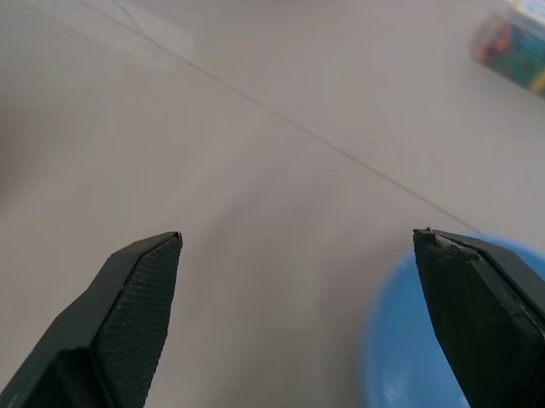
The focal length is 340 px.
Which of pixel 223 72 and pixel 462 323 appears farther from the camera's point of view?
pixel 223 72

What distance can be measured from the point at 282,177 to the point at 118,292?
17.4 centimetres

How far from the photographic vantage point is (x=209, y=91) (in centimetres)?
26.0

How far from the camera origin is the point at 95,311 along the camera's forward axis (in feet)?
0.20

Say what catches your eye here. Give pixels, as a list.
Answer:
- blue bowl (402, 360)

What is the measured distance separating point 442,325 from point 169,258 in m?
0.07

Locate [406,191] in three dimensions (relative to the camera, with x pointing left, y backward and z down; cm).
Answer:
(-9.8, -25.0, -0.9)

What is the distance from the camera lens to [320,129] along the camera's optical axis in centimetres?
26.3

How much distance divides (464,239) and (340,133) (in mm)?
194

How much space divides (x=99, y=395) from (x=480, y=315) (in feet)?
0.24

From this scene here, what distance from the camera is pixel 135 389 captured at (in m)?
0.07

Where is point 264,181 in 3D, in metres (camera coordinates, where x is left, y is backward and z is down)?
(0.005, -0.226, -0.015)

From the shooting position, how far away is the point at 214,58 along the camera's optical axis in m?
0.28

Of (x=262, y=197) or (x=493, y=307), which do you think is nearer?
(x=493, y=307)

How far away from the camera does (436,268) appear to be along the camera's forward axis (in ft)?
0.28

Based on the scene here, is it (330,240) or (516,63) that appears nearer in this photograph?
(330,240)

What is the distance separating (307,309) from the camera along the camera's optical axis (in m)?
0.18

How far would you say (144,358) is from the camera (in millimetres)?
72
